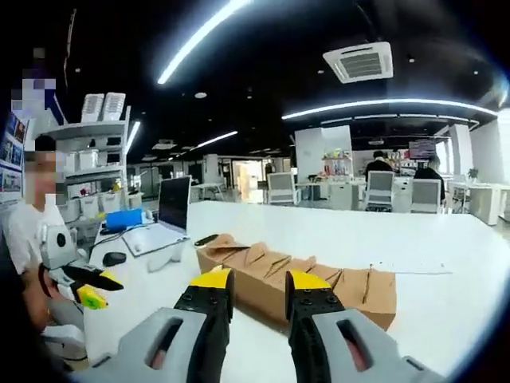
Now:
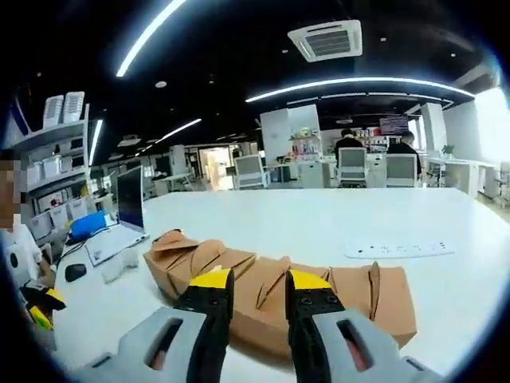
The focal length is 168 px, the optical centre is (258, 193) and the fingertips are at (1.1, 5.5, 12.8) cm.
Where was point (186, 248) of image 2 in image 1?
[236, 248]
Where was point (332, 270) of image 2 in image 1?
[344, 270]
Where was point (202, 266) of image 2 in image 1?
[250, 261]
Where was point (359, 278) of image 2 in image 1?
[360, 277]
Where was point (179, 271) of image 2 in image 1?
[232, 264]
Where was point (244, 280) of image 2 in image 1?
[279, 274]
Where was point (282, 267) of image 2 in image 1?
[309, 265]
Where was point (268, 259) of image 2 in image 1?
[298, 260]
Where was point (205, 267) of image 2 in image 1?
[253, 263]
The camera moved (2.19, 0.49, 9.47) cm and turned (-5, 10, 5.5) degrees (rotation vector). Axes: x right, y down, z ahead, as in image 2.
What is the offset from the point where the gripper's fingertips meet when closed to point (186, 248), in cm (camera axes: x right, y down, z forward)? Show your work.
In image 1: (236, 248)
Lens distortion: too large to triangulate
Depth ~ 25.9 cm
Right of the camera ~ -12.4 cm
Down from the camera ~ 9.5 cm
From the fingertips = (right, down, depth) - fingertips = (-12.4, 9.5, 25.9) - (1.1, 5.5, 12.8) = (-13.5, 4.0, 13.1) cm
Between the fingers? no
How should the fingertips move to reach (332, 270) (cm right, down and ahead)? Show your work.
In image 1: (344, 270)
Lens distortion: too large to triangulate
Depth ~ 16.8 cm
Right of the camera ~ 8.6 cm
Down from the camera ~ 9.0 cm
From the fingertips = (right, down, depth) - fingertips = (8.6, 9.0, 16.8) - (1.1, 5.5, 12.8) = (7.5, 3.5, 4.0) cm
Between the fingers? no
